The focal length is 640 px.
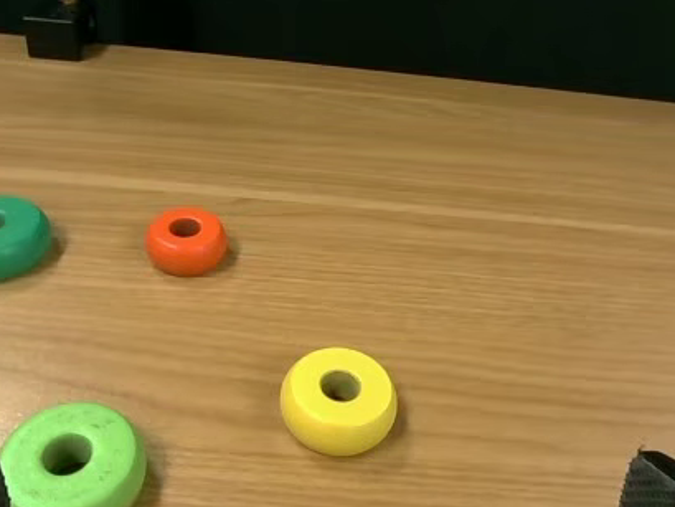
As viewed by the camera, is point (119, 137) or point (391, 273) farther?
point (119, 137)

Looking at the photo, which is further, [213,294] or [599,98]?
[599,98]

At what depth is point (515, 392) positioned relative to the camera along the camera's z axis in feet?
0.998

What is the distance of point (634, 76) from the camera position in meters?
0.691

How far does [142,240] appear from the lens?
14.28 inches

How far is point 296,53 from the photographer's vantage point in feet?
2.278

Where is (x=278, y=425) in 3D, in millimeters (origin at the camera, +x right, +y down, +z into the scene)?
(-25, 73, 273)

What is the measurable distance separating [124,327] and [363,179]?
0.201 metres

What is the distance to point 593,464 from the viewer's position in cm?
27.6

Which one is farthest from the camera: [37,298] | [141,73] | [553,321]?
[141,73]

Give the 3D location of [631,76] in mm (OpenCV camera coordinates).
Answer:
(312, -188, 691)

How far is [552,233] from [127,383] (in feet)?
0.904

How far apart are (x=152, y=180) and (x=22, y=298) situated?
0.411 ft

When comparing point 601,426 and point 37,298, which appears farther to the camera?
point 37,298

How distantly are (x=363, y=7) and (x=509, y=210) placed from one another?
33.6 cm

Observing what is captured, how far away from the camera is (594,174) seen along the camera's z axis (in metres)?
0.487

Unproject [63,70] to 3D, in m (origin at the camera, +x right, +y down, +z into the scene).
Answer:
(-0.232, -0.156, 0.532)

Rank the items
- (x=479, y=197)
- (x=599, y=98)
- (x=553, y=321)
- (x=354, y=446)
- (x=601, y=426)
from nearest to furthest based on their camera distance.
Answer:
(x=354, y=446) < (x=601, y=426) < (x=553, y=321) < (x=479, y=197) < (x=599, y=98)

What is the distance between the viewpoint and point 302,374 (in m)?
0.271

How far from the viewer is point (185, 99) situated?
1.675 ft

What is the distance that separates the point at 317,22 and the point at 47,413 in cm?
54.0

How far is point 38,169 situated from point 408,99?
305mm

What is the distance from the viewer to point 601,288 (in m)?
0.376
